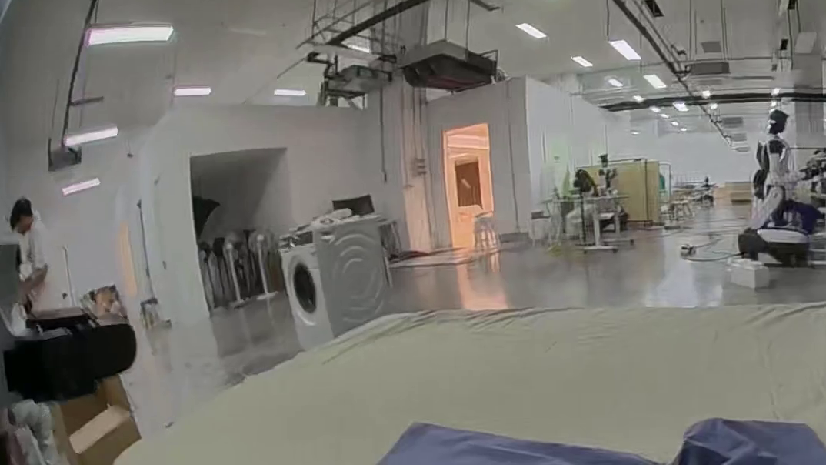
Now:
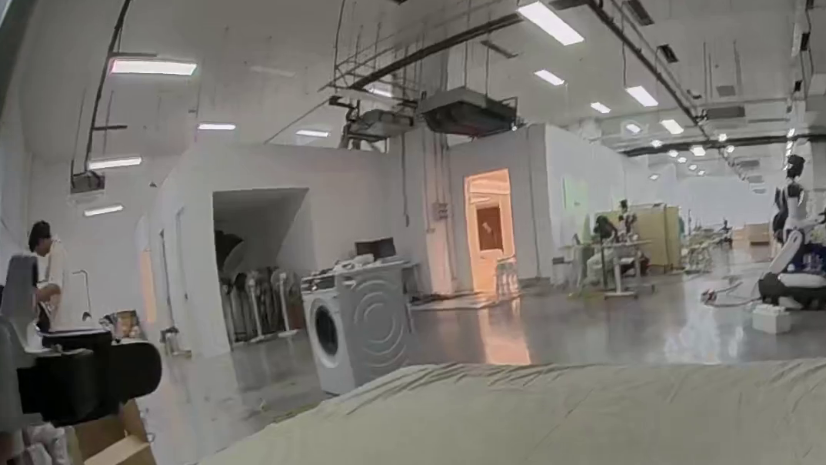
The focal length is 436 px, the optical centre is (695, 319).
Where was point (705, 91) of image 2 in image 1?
[690, 47]
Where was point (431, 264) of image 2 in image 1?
[408, 221]
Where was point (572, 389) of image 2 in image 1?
[550, 330]
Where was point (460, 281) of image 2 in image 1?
[438, 237]
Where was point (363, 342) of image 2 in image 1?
[342, 298]
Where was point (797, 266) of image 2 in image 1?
[777, 223]
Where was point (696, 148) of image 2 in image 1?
[679, 104]
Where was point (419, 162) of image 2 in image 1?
[397, 117]
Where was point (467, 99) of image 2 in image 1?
[447, 53]
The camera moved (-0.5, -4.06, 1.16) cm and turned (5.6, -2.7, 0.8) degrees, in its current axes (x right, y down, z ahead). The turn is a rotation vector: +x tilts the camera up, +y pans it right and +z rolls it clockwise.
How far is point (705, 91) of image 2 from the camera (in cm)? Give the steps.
Match in image 1: (690, 47)
Lens distortion: too large to triangulate
Estimated depth ≈ 740.1 cm
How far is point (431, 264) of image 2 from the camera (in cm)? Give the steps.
Match in image 1: (408, 221)
Lens distortion: too large to triangulate
Estimated depth ≈ 682.0 cm
